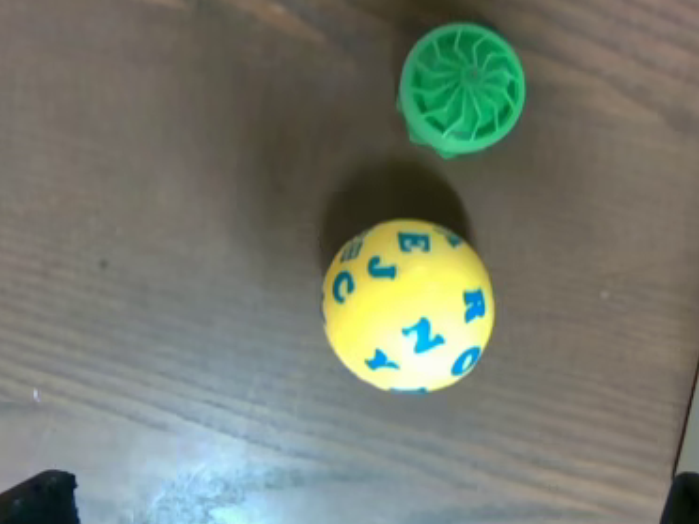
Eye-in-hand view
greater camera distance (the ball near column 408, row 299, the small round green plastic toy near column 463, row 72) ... the small round green plastic toy
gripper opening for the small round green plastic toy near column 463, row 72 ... 5.3 centimetres
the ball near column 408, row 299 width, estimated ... 6.1 centimetres
